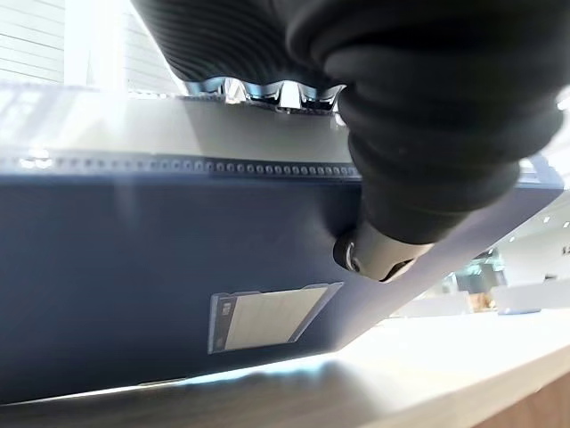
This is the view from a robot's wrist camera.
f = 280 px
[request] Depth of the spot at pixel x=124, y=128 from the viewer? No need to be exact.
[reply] 7 cm
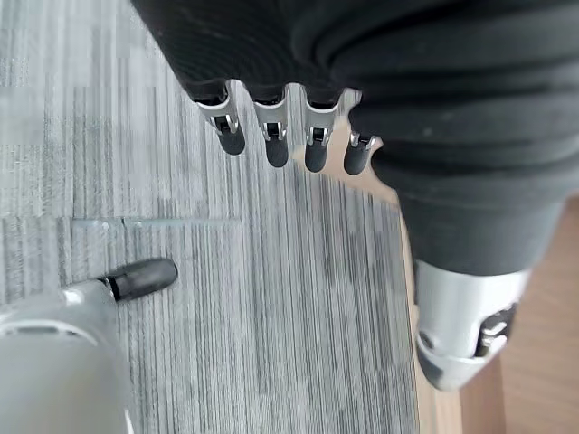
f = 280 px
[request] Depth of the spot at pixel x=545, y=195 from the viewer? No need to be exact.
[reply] 5 cm
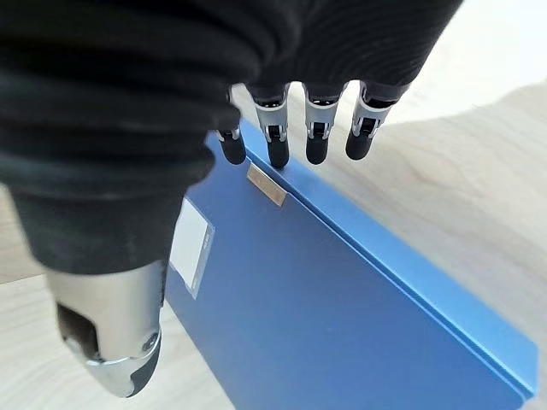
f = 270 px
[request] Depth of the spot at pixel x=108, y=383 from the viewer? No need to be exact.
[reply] 9 cm
